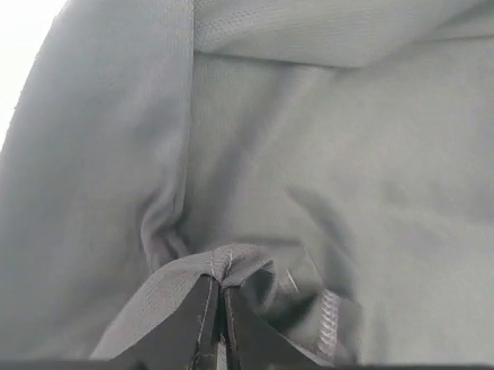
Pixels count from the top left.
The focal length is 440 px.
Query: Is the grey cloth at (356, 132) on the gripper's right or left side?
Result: Right.
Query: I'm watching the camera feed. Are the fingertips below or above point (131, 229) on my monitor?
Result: Below.
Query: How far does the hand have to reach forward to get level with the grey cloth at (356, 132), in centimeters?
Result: 7.0 cm.
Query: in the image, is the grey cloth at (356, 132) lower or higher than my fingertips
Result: Higher.
